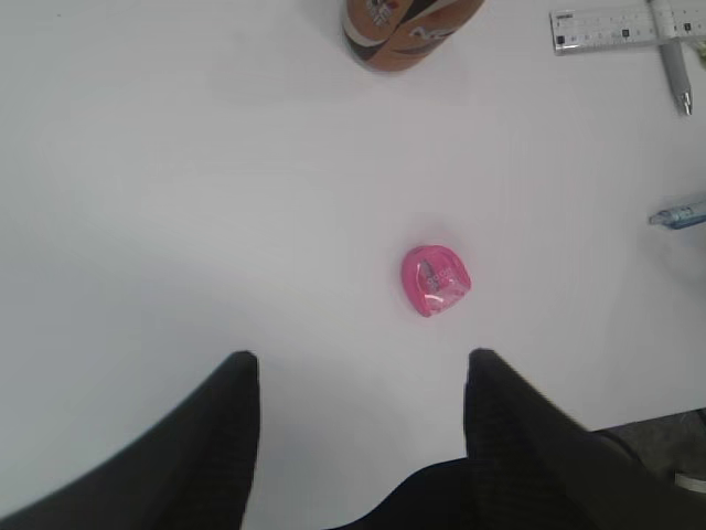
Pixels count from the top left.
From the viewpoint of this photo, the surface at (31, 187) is 10.8 in away.
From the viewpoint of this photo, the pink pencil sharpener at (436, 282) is 12.7 in away.
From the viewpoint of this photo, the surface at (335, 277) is 12.6 in away.
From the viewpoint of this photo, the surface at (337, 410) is 12.6 in away.
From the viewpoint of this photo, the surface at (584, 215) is 14.7 in away.
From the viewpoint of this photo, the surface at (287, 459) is 12.2 in away.
